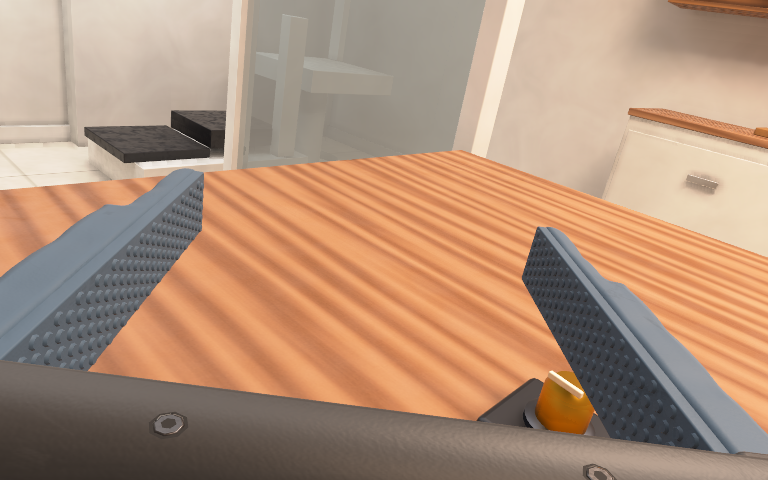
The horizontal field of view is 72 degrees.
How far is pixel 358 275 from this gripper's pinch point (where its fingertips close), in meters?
0.42

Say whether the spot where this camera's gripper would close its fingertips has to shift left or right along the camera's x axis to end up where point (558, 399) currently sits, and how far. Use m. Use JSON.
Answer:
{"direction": "right", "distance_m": 0.127}

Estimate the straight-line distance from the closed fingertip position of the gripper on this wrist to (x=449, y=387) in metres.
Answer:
0.29

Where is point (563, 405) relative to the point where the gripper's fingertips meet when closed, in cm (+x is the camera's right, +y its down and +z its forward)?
(13.0, 12.0, 16.0)

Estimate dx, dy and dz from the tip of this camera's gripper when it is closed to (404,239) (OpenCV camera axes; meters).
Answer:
(0.034, 0.004, 0.543)

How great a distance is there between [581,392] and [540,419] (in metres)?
0.04

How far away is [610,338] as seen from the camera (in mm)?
141

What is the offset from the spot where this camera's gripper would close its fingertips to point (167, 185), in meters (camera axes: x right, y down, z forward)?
(-0.067, -0.013, -0.031)

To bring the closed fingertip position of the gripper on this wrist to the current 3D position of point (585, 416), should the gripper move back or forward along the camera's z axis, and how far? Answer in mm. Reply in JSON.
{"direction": "forward", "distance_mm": 161}

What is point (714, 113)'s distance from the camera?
8.708 feet

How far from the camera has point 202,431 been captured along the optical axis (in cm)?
6.8

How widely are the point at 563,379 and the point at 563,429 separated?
0.04 m

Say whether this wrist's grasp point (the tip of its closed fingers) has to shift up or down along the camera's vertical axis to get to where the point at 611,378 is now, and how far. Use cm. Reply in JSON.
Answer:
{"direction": "down", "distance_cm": 4.1}

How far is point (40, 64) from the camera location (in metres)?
3.03

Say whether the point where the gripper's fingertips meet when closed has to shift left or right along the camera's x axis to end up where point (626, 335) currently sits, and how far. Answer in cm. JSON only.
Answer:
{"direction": "right", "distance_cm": 6.8}

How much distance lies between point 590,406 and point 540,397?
35 mm

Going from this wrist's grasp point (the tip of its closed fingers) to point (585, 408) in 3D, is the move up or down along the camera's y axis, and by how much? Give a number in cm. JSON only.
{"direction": "down", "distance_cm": 12.1}

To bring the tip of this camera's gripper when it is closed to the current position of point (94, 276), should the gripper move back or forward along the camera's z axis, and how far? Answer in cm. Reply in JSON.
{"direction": "back", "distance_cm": 8.8}

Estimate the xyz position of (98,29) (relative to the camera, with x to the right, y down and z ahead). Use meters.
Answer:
(-1.638, -1.207, 3.041)

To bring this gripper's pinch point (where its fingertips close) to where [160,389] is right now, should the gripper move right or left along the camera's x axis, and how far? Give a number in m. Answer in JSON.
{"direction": "left", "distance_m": 0.026}
